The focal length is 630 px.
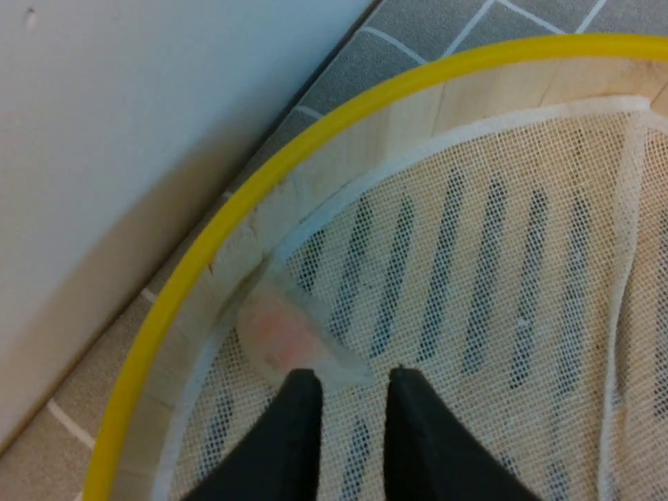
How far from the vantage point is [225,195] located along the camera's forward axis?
0.244 metres

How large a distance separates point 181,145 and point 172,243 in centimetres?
4.3

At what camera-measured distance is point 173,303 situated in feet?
0.546

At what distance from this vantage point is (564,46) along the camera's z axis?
199 mm

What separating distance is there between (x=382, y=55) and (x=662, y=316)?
0.149 metres

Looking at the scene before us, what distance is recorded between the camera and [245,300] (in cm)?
20.5

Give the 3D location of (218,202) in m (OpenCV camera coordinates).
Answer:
(-0.044, -0.019, 0.243)

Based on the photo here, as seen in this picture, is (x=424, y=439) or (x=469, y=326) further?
(x=469, y=326)

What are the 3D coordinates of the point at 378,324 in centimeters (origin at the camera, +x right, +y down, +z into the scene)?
(1.4, 2.4, 20.5)

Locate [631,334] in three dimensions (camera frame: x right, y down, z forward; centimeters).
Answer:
(9.7, 2.8, 20.5)

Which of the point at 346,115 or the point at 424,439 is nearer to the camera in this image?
the point at 424,439

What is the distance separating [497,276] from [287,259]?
0.072 metres

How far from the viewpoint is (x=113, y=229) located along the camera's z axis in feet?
0.646

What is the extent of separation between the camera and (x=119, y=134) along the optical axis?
0.175 m

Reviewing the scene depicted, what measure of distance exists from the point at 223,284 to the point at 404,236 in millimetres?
66

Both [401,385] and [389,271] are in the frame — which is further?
[389,271]

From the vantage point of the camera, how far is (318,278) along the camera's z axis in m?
0.213

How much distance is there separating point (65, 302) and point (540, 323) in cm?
15.0

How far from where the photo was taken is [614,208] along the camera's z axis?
22.0cm

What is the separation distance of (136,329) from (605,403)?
15.8cm

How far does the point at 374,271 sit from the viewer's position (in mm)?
213
